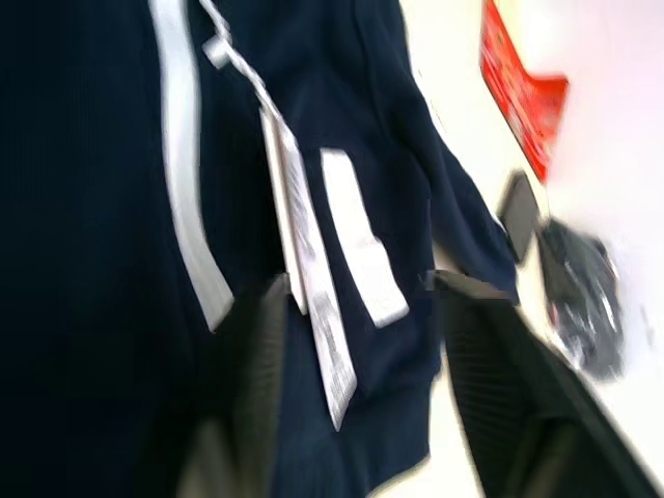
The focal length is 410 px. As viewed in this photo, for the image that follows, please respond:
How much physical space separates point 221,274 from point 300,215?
0.118ft

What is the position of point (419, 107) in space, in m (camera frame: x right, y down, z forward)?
(0.060, -0.092, 0.262)

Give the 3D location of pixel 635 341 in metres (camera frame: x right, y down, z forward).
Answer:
(0.442, 0.131, 0.580)

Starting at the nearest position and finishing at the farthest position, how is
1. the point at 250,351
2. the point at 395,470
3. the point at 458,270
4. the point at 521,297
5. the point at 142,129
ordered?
the point at 250,351
the point at 142,129
the point at 395,470
the point at 458,270
the point at 521,297

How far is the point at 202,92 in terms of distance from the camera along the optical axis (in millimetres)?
158

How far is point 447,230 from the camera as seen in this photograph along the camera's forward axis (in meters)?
0.306

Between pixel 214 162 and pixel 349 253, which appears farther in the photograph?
pixel 349 253

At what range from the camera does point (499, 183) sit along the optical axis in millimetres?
489

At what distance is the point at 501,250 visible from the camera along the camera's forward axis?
365 millimetres

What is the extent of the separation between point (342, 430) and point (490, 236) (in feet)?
0.784

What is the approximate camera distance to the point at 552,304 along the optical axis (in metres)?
0.556

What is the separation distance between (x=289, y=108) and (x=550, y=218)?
1.705 feet

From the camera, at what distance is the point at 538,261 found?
0.562 m

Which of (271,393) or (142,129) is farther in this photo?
(142,129)

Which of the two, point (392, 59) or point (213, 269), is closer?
point (213, 269)

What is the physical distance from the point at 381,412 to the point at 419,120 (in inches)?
6.97

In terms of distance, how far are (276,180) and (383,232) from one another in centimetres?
10.8

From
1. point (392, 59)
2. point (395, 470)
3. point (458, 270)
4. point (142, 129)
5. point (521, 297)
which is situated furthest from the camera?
point (521, 297)

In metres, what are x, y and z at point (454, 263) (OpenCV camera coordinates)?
(0.103, 0.010, 0.329)

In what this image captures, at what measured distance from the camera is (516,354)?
6.6cm

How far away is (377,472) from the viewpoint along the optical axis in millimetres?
189

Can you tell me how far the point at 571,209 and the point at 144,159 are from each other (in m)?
0.688

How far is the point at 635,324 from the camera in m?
0.583
